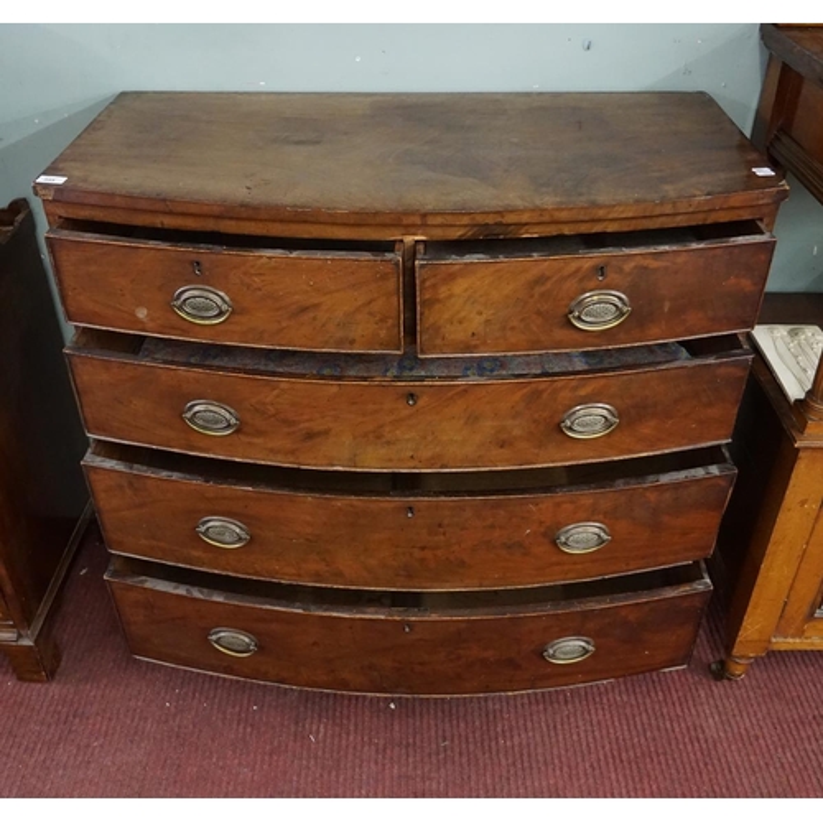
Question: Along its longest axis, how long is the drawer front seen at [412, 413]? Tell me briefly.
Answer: Estimated 98 cm.

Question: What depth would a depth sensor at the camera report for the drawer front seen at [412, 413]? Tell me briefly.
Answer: The depth is 208 cm.

